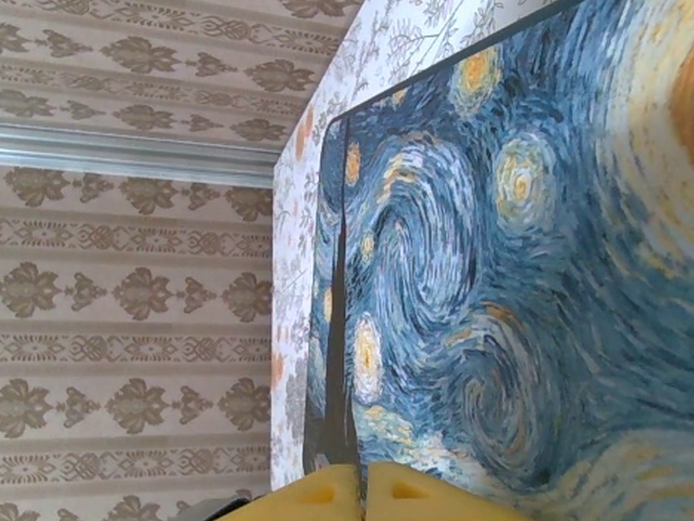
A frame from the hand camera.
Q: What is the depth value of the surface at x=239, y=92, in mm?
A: Roughly 641 millimeters from the viewpoint.
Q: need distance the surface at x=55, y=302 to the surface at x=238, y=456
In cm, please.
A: Looks like 30.2 centimeters.
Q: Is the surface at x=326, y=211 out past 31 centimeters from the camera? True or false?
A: false
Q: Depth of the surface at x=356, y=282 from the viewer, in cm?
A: 14.4 centimeters, roughly.
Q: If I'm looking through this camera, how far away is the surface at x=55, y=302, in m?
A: About 0.721 meters from the camera.
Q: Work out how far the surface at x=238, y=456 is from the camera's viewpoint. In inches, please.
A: Depth: 29.5 inches.
